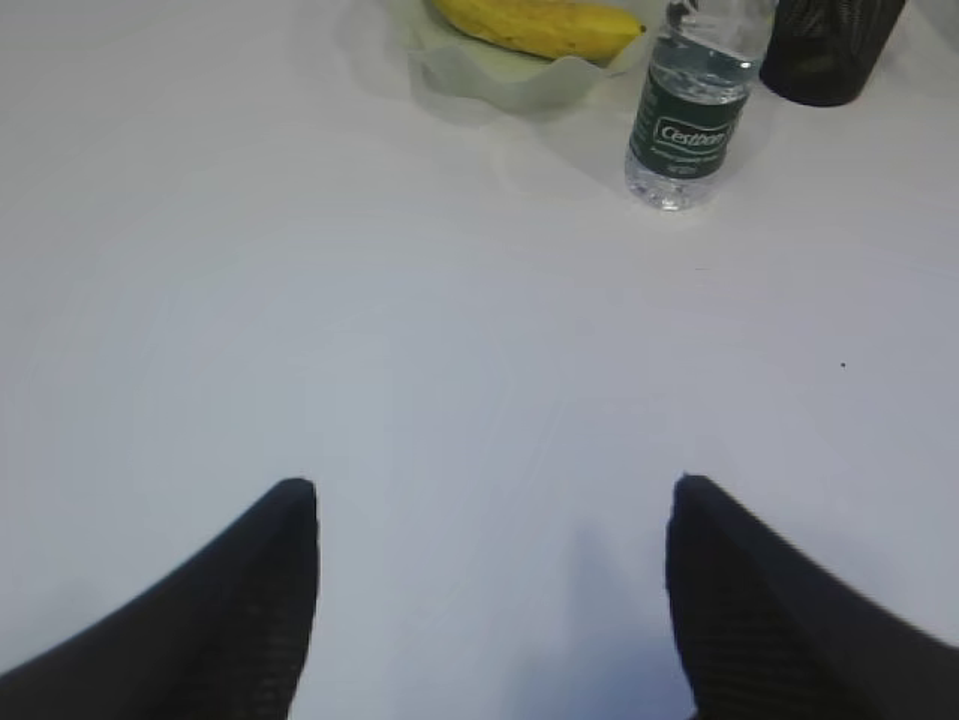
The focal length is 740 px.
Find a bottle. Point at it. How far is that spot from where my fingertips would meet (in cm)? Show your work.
Where the fingertips would meet: at (494, 530), depth: about 12.0 cm
Bottle: at (711, 44), depth: about 38.4 cm
Forward = object depth - fingertip depth = 38.4 - 12.0 = 26.4 cm
Right of the fingertips: about 11.7 cm
Down from the fingertips: about -18.2 cm
Total distance = sqrt(forward^2 + right^2 + down^2) = sqrt(26.4^2 + 11.7^2 + (-18.2)^2) = 34.1 cm
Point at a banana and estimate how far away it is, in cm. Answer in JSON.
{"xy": [547, 29], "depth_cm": 53.5}
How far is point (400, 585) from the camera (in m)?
0.33
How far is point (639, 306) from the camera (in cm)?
42.6
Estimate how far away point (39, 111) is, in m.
0.51
